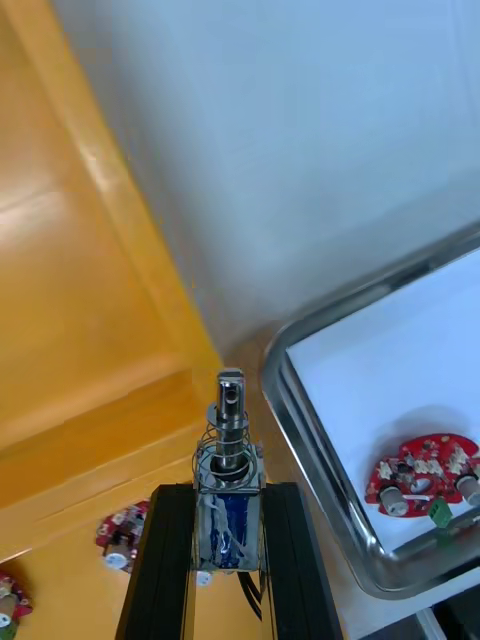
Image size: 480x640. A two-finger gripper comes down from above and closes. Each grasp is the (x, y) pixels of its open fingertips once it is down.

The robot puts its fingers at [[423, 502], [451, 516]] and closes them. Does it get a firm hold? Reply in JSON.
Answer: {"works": true}

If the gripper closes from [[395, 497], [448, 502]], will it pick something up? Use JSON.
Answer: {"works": false, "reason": "blocked"}

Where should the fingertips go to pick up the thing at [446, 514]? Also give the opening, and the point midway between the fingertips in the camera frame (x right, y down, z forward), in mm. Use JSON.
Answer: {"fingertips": [[420, 505], [457, 512]], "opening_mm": 36, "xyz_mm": [171, 163, 318]}

